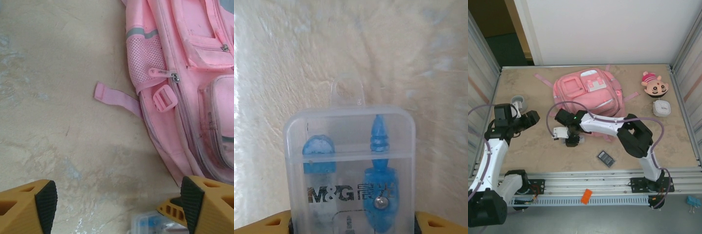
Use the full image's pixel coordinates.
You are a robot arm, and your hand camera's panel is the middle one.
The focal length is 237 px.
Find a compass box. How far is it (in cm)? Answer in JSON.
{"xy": [350, 163], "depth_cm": 8.2}
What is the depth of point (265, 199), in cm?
11.0
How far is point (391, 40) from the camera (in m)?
0.101
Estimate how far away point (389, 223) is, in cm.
8.4
